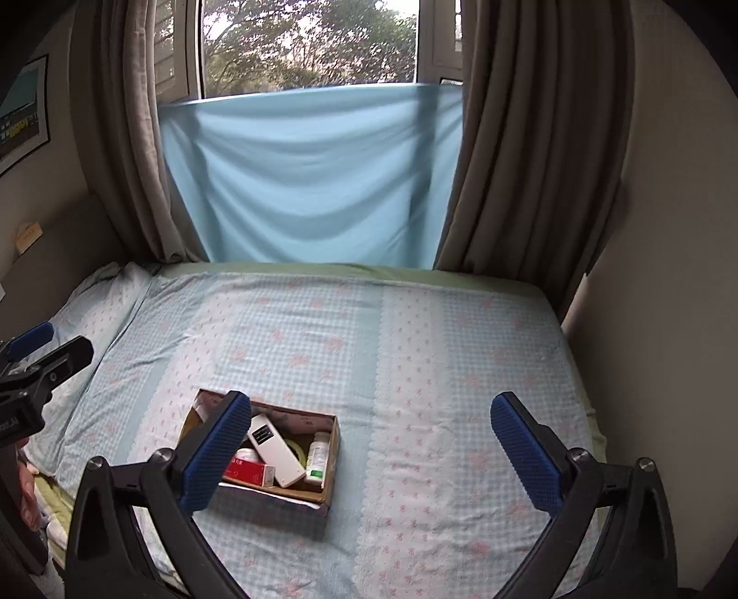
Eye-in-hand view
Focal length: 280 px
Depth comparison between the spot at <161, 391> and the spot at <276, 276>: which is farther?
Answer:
The spot at <276, 276>
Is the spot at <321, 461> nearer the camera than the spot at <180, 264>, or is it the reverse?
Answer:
The spot at <321, 461>
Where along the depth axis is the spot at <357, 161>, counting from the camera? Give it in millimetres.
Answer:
824 millimetres
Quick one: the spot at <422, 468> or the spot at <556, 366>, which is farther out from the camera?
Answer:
The spot at <556, 366>
